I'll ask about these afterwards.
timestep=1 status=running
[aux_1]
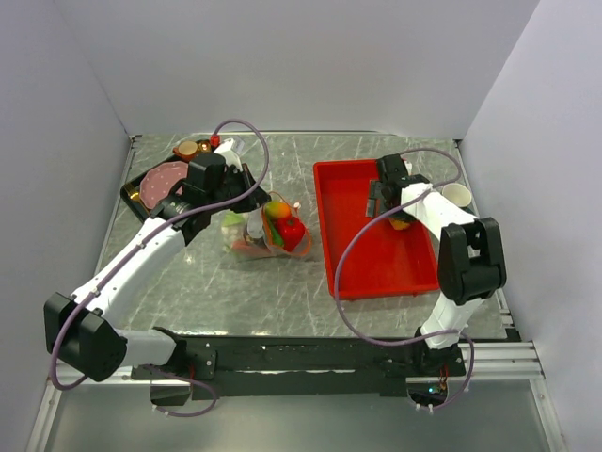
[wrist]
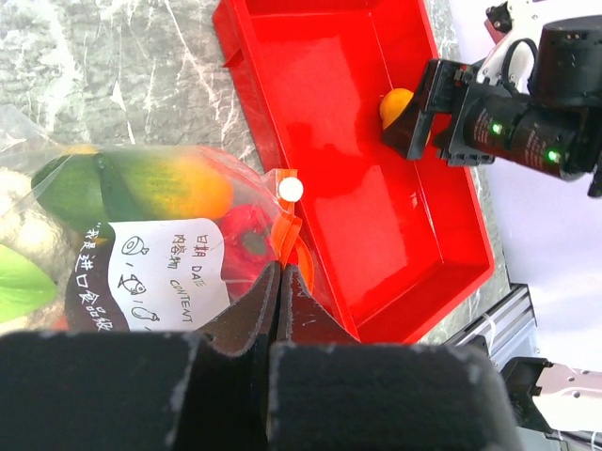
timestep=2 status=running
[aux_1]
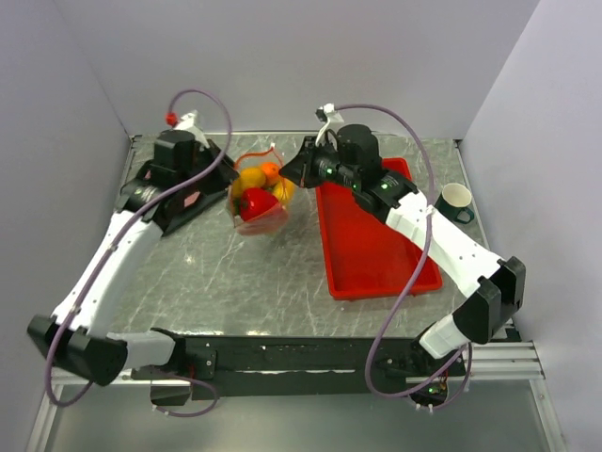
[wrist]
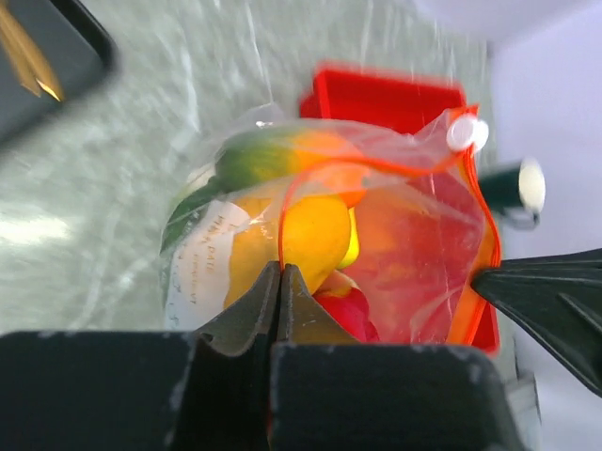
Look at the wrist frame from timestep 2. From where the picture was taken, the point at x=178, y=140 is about 0.429 meters away.
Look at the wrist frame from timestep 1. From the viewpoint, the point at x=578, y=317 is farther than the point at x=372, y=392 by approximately 0.654 meters.
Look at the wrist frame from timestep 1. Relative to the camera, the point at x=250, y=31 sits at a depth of 0.333 meters.
